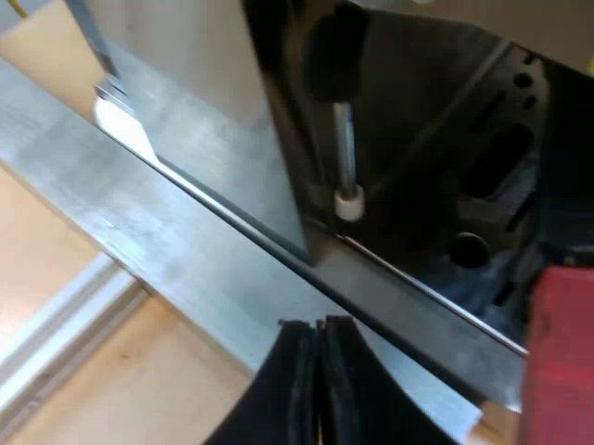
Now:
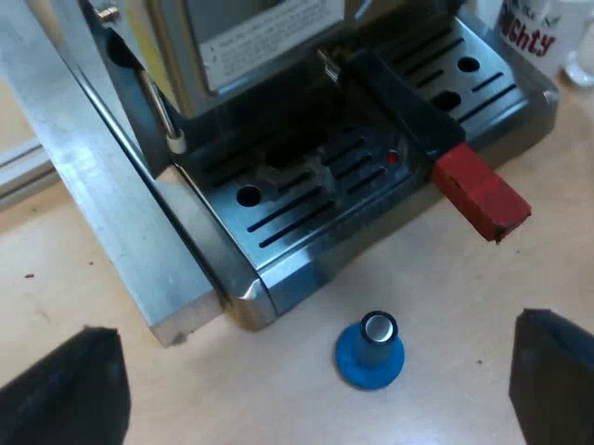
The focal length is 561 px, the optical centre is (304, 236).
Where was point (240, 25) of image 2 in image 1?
out of view
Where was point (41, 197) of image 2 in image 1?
[129, 335]
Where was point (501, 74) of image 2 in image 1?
out of view
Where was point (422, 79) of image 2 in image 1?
out of view
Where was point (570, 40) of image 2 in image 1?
out of view
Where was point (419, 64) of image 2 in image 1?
out of view
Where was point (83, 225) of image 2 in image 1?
[205, 359]
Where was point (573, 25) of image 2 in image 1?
out of view
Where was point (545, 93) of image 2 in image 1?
out of view
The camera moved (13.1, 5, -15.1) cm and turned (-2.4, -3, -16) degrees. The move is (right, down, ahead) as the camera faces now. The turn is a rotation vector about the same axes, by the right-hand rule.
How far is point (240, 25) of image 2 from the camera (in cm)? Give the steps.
In image 1: out of view, so can't triangulate
Estimated depth ≈ 21.5 cm
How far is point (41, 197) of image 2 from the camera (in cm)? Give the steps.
In image 1: (129, 335)
Lens distortion: small
Without the rotation = (129, 335) rotated by (2.4, 3, 16) degrees = (144, 263)
Shift in x = 144 − 41 = 103 px
Pixels from centre = 144 − 304 = -160 px
Depth = (focal length × move right − pixels from centre × move ahead) ÷ shift = (561 × 13.1 − (-160) × (-15.1)) ÷ 103 = (7349.1 − 2416) ÷ 103 = 4933.1 ÷ 103 = 47.9 cm
